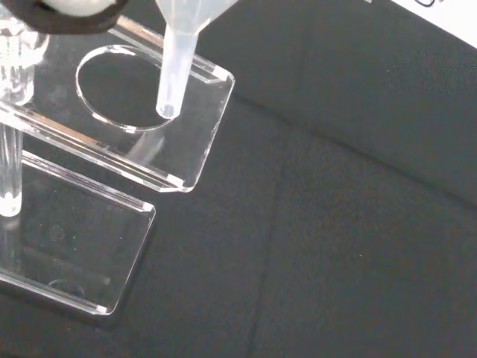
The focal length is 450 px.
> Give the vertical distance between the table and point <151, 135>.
~18.6 cm
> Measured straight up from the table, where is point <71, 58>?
~18.6 cm
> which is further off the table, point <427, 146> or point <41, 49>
Point <41, 49>
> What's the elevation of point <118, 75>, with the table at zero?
~18.7 cm
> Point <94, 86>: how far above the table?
~18.6 cm
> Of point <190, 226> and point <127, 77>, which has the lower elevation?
Point <190, 226>
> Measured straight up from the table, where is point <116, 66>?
~18.8 cm
